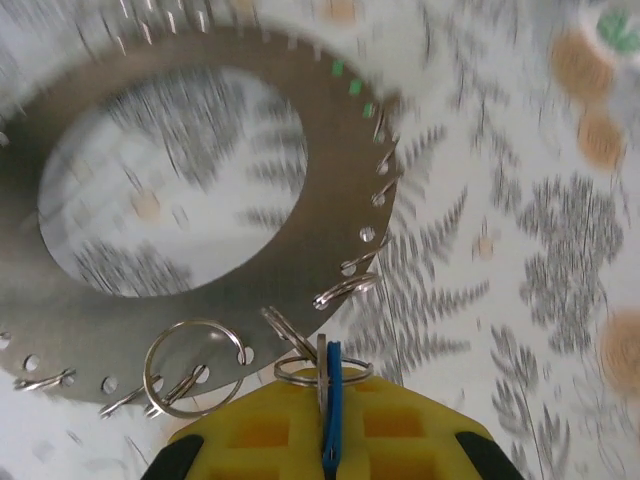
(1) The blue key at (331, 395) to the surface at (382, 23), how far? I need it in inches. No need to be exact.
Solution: roughly 7 inches
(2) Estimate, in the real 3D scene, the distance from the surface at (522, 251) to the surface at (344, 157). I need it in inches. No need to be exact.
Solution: roughly 4 inches
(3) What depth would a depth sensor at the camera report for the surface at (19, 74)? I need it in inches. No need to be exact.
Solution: roughly 6 inches
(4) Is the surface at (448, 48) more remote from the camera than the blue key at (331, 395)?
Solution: yes
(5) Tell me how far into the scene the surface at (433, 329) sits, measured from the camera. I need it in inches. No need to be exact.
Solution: roughly 6 inches
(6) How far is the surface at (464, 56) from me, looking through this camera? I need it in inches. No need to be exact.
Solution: roughly 7 inches
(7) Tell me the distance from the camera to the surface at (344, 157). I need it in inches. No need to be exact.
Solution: roughly 6 inches
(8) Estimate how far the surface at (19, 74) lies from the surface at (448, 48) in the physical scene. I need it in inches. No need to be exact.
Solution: roughly 7 inches
